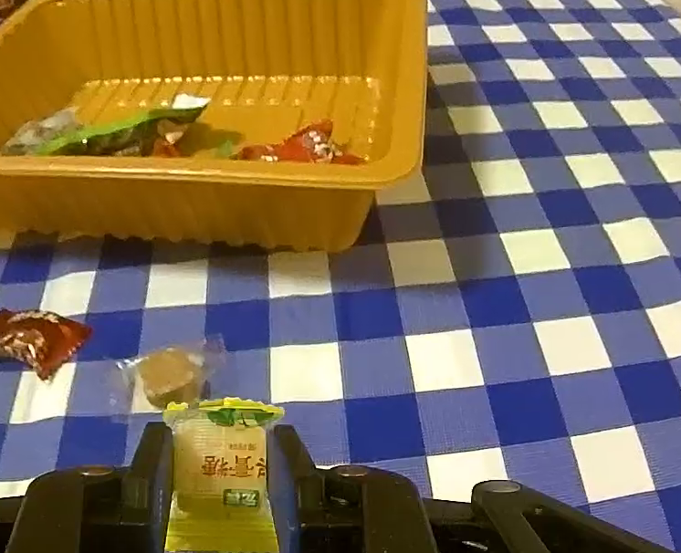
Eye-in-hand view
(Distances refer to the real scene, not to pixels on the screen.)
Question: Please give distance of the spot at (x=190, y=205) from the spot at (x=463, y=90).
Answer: ~21 centimetres

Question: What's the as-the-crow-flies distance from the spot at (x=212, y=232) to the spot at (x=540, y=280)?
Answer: ~15 centimetres

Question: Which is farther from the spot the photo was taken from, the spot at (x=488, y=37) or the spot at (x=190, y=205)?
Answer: The spot at (x=488, y=37)

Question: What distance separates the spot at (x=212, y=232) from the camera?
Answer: ~32 centimetres

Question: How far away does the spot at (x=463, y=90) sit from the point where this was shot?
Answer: ~42 centimetres

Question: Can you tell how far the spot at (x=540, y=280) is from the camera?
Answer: ~30 centimetres

